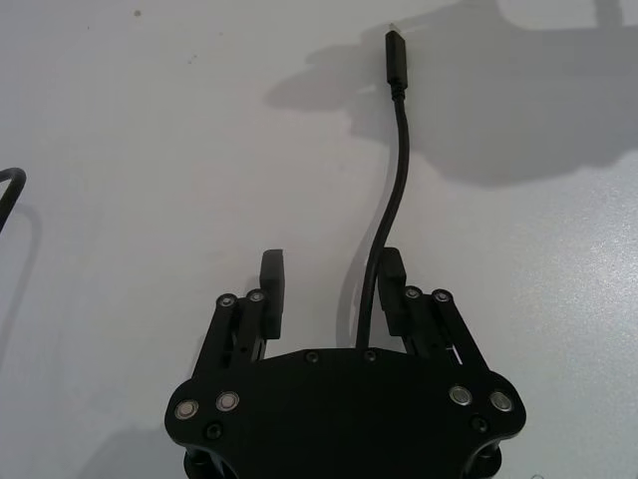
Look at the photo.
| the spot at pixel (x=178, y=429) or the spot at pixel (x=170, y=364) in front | spot at pixel (x=178, y=429) |
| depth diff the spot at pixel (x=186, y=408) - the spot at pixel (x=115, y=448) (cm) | -8 |
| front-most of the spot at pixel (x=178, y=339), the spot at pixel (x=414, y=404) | spot at pixel (x=414, y=404) |
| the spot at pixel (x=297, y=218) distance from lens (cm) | 21 |
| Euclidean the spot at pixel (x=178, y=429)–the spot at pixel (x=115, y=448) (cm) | 12 |
